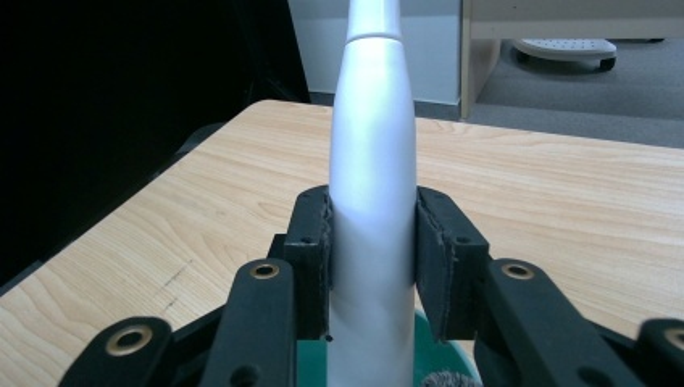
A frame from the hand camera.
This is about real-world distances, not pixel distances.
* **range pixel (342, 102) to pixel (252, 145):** 354 mm
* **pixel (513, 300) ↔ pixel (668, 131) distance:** 1561 mm
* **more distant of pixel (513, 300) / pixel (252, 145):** Pixel (252, 145)
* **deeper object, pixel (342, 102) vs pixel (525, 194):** Pixel (525, 194)
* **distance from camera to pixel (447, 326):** 76 mm
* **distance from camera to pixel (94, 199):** 1105 mm
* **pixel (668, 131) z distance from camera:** 1173 mm
